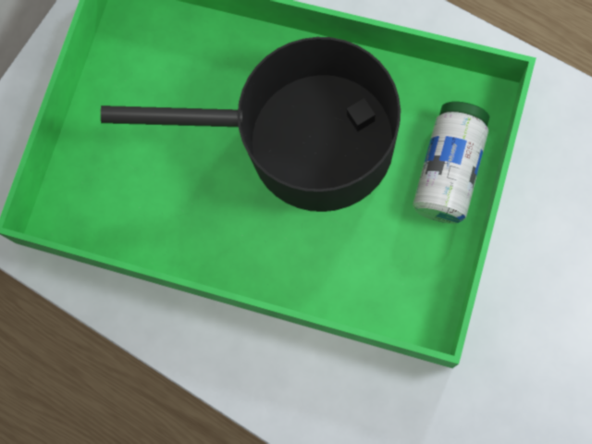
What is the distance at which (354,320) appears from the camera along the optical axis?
1.177 metres

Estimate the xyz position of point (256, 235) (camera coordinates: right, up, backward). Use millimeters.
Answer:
(-52, -18, -1210)

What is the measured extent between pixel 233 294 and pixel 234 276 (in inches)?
3.18

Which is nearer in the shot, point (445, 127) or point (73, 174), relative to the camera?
point (445, 127)

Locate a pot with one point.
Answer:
[303, 122]

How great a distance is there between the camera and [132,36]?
4.222 feet

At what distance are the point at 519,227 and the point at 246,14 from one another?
1.544ft

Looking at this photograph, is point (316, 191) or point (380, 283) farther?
point (380, 283)

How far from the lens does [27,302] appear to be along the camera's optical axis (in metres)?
1.854

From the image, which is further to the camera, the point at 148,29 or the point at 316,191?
the point at 148,29

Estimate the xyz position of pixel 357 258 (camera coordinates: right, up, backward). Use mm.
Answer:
(80, -48, -1195)

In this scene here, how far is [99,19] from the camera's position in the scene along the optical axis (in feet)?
4.235

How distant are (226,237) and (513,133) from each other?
0.392 m

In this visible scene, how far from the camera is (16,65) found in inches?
50.85

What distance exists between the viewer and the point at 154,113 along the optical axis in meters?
1.116

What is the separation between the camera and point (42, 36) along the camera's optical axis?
1.299 meters

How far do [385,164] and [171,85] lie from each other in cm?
33.1

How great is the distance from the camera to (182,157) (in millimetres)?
1241

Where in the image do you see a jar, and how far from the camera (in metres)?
[451,163], 1.144 metres
